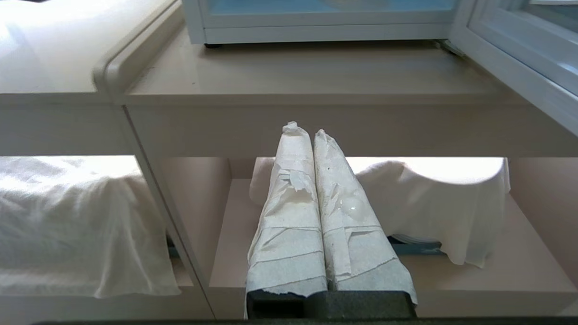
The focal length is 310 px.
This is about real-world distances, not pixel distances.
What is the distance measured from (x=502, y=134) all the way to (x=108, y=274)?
0.795 metres

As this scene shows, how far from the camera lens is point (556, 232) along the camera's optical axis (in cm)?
72.9

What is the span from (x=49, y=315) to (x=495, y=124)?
108.3cm

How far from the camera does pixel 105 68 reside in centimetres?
34.4

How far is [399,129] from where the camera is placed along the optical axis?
383mm

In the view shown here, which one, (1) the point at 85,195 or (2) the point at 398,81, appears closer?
(2) the point at 398,81

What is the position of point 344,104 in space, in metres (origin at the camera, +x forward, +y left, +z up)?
(0.353, -0.063, 0.067)

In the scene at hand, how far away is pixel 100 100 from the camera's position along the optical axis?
0.360 metres

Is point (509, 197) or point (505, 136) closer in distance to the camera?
point (505, 136)

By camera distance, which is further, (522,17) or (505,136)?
(505,136)

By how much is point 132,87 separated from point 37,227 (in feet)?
1.816

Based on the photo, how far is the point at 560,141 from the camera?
39.4cm

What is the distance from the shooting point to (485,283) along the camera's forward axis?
69.1 cm

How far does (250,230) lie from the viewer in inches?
31.40

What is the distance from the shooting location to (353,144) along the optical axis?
15.88 inches

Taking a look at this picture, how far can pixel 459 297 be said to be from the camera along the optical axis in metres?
0.704

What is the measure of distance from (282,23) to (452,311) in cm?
77.0

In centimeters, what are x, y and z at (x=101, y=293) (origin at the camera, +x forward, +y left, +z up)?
(68.9, 43.0, -30.0)

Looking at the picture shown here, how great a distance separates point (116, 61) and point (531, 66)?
16.98 inches

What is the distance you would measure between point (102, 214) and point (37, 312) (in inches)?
15.78

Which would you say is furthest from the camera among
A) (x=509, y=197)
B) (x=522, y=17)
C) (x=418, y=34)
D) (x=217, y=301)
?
(x=509, y=197)

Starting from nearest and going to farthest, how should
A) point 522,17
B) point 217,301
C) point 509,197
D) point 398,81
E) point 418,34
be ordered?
1. point 522,17
2. point 398,81
3. point 418,34
4. point 217,301
5. point 509,197

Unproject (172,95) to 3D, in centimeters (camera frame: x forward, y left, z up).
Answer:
(35.1, 13.6, 7.7)
